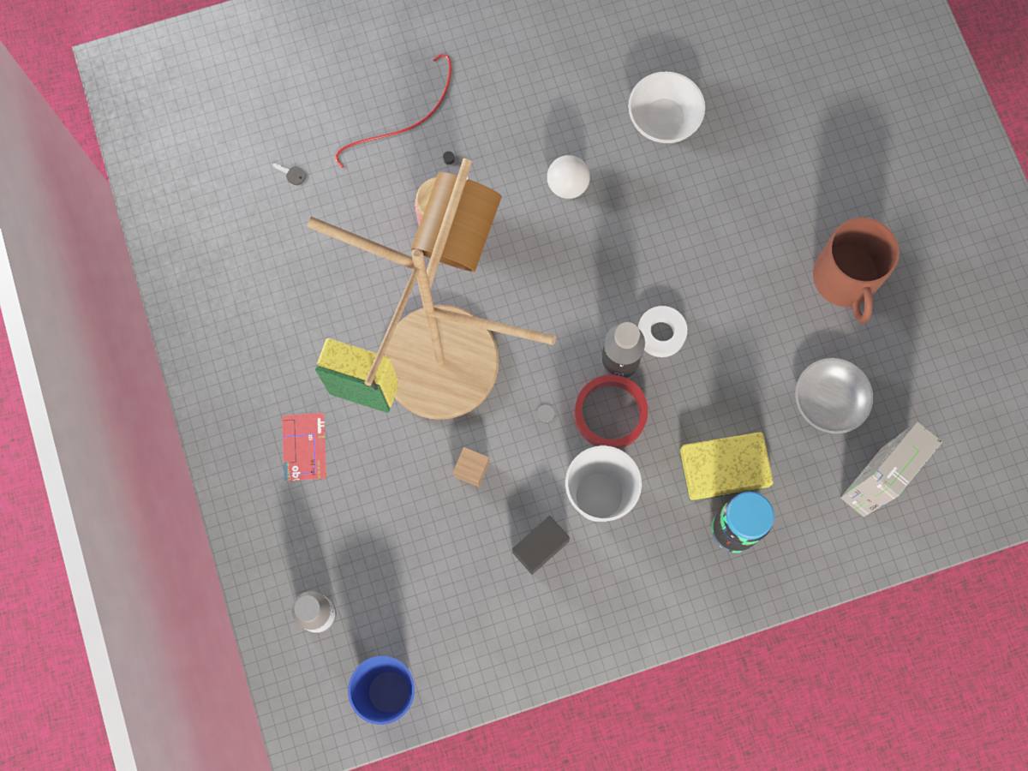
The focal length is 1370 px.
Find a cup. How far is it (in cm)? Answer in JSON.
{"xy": [381, 690], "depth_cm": 168.6}
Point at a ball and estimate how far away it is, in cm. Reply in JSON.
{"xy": [568, 176], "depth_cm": 179.3}
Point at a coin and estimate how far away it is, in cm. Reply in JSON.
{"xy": [545, 413], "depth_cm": 177.1}
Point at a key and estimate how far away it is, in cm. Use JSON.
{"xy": [293, 174], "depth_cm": 185.0}
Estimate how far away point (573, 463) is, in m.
1.66
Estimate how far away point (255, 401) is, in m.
1.78
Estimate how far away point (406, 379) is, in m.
1.77
